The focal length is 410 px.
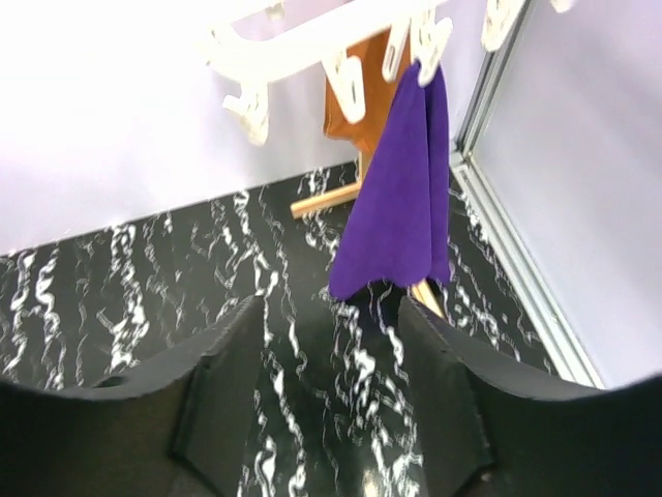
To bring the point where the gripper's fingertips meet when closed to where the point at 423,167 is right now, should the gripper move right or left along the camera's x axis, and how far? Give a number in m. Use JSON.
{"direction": "right", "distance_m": 0.084}

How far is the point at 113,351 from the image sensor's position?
609 mm

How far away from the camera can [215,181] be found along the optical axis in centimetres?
69.0

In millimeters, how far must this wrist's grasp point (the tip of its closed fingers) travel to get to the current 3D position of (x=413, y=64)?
221

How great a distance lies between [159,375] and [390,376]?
1.748ft

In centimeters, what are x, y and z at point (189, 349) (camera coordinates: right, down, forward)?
(-3.4, 2.3, 9.6)

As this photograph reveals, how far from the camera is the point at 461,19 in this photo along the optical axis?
546mm

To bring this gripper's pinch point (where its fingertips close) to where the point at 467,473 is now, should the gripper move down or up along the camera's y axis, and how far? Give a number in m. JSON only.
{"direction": "down", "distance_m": 0.021}

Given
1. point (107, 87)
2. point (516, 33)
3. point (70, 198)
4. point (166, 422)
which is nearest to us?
point (166, 422)

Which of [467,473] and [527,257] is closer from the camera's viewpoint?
[467,473]

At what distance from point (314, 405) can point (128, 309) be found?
1.090 ft

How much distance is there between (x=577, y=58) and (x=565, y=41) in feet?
0.093

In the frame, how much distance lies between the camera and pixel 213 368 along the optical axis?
86 millimetres

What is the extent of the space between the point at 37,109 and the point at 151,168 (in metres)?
0.163

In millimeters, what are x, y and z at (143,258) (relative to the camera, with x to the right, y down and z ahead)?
(-322, 9, 677)

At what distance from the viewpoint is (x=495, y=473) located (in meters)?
0.065

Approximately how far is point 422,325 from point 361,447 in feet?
1.603

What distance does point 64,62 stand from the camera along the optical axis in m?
0.439

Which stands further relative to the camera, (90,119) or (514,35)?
(514,35)

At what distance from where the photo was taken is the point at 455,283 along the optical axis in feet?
2.084

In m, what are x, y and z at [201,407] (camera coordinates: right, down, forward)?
(-0.025, 0.029, 0.076)

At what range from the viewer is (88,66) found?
0.452 m

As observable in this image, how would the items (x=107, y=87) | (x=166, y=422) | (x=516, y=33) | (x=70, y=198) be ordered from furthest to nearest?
(x=70, y=198) > (x=516, y=33) > (x=107, y=87) > (x=166, y=422)

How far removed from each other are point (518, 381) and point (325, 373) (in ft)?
1.752

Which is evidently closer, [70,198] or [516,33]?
[516,33]

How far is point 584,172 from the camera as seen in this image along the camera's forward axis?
51.1 cm

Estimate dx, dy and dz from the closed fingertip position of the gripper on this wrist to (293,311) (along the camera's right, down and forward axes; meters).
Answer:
(-0.063, 0.070, 0.477)
